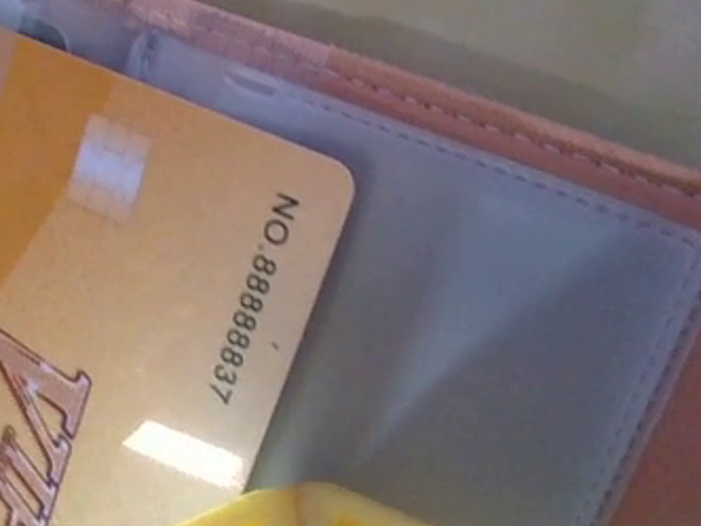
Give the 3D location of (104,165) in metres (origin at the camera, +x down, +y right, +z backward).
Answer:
(-0.012, -0.030, -0.099)

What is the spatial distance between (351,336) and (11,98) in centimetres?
5.2

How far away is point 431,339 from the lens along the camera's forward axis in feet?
0.32

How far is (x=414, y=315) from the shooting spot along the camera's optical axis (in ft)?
0.32

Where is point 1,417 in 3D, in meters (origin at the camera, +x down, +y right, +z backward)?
(0.020, -0.046, -0.106)

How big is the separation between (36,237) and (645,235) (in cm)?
7.2

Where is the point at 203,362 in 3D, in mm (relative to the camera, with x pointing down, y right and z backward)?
(12, -18, -100)

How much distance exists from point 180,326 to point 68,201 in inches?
0.83

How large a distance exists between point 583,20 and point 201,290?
0.05 m

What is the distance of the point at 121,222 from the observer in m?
0.10

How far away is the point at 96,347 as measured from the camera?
0.10 m

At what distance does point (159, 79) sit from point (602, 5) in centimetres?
5.1

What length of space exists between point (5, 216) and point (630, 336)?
3.00 inches

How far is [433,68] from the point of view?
0.09 m

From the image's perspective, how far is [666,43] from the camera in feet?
0.29

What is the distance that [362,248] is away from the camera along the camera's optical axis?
0.315 feet

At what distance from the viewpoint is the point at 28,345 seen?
4.09 inches

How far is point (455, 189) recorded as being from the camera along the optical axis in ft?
0.30
